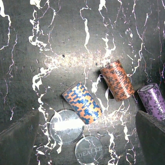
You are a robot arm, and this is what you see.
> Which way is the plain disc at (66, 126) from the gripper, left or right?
Confirmed: left.
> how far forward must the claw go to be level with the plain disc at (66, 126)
That'd be 68 mm.
